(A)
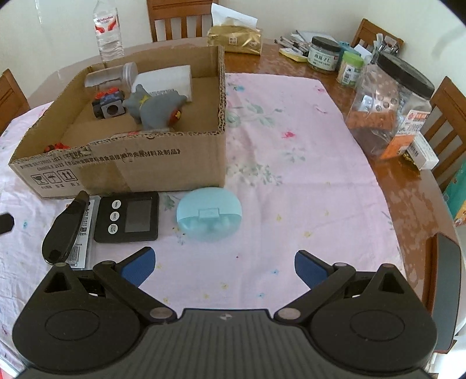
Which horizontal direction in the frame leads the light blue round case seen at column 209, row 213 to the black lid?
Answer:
right
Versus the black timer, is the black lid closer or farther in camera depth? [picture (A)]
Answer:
farther
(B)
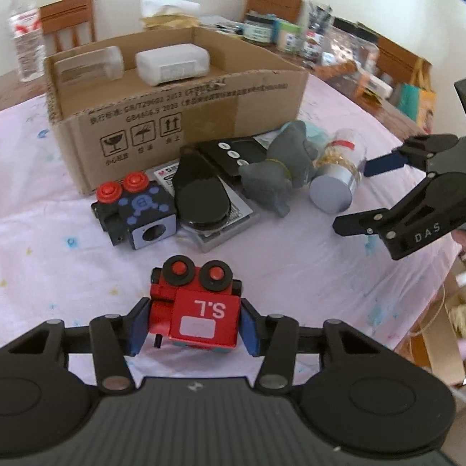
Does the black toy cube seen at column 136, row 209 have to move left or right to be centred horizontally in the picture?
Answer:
right
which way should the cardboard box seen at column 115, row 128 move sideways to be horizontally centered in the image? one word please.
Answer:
right
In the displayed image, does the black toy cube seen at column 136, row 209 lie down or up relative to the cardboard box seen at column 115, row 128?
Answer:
down
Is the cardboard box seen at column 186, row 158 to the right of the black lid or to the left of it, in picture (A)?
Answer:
left
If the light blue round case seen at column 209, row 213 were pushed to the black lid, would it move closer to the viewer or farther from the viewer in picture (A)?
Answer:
farther
